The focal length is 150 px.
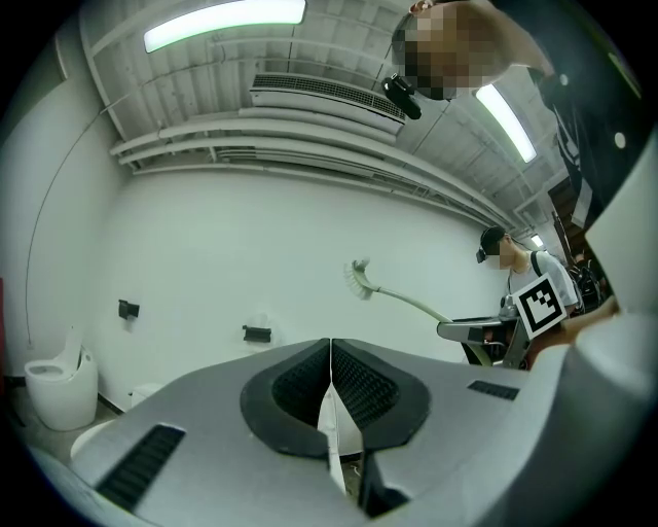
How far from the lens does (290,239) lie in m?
1.22

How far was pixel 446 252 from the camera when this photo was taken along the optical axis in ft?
5.31

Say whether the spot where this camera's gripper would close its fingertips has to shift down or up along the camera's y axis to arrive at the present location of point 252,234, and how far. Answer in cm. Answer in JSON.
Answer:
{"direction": "up", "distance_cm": 27.8}

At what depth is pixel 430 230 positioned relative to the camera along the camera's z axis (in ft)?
5.48

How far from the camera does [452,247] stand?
5.543ft

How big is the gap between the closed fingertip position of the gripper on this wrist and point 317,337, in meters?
1.02

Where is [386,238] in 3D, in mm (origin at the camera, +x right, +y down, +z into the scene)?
(546, -232, 1445)

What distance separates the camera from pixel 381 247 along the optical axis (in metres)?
1.40

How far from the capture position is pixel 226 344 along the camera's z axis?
2.805 ft

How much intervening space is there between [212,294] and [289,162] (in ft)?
4.57

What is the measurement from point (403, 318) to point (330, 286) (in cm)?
69.0

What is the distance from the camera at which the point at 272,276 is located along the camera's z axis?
1086 millimetres

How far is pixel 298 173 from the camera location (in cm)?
136.8

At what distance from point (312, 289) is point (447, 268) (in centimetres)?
155.4

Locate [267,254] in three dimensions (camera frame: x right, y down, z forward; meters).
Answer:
(-0.470, -0.056, 1.131)

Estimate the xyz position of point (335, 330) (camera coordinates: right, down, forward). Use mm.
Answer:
(42, 492, 1054)

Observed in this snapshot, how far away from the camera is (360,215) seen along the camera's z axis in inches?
57.63

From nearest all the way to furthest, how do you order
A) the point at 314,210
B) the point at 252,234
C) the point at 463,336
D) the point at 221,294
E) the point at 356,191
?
the point at 463,336, the point at 221,294, the point at 252,234, the point at 314,210, the point at 356,191

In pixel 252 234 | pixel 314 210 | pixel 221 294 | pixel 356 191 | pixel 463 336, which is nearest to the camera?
pixel 463 336

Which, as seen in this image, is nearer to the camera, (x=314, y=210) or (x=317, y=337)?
(x=317, y=337)

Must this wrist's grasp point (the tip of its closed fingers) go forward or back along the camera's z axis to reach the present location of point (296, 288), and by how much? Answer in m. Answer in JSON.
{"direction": "forward", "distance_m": 0.984}

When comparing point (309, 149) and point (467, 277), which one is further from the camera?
point (467, 277)

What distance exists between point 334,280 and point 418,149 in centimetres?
172.2

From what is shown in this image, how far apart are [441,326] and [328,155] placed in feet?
4.90

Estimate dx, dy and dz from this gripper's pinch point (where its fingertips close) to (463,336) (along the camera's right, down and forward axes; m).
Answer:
(0.220, 0.073, 0.092)

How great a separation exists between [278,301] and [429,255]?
5.121 ft
